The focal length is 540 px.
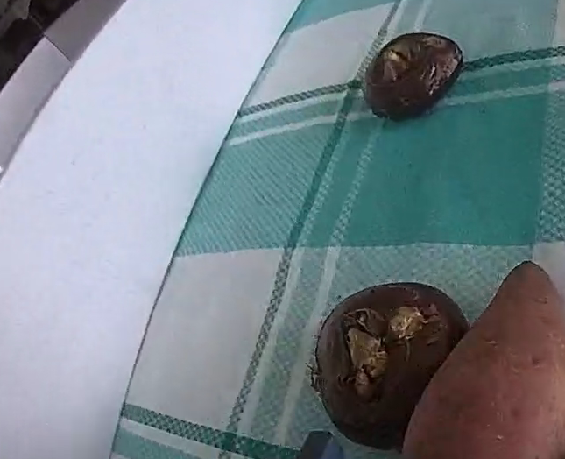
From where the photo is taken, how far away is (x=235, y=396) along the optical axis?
0.188 meters

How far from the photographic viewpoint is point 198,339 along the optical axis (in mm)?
218

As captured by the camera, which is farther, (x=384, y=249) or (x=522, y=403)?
(x=384, y=249)

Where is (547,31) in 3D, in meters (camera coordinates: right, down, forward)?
(0.106, -0.089, 0.200)

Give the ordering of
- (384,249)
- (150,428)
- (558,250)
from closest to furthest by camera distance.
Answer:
1. (558,250)
2. (384,249)
3. (150,428)

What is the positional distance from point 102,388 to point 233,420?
0.243ft

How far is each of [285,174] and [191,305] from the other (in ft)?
0.231

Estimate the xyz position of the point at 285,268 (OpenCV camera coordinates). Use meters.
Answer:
(0.001, 0.015, 0.208)

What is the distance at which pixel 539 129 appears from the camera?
17.1 centimetres

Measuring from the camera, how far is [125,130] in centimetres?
24.7

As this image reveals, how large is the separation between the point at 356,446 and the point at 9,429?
13.8 centimetres

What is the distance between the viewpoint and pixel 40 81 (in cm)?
55.0

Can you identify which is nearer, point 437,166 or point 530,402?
point 530,402

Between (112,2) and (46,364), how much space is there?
15.68 inches

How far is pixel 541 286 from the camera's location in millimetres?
118

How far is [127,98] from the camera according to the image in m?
0.247

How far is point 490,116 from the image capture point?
189 mm

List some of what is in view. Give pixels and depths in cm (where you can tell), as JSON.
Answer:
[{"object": "dark brown water chestnut", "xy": [383, 363]}, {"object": "white board", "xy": [38, 247], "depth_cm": 20.6}]
